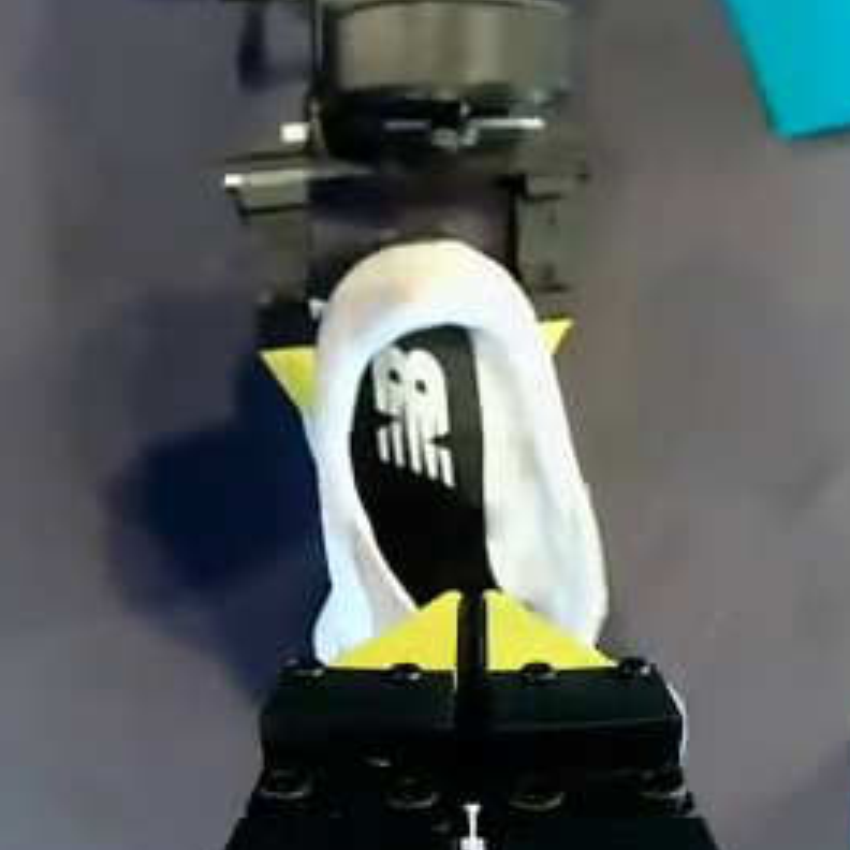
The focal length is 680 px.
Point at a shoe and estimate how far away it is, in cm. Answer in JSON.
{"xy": [449, 474], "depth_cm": 26.9}
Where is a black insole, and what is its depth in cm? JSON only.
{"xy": [420, 391], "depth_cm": 26.2}
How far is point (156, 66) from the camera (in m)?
0.27
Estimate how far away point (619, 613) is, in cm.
32.6
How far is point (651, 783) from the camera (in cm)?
6.9
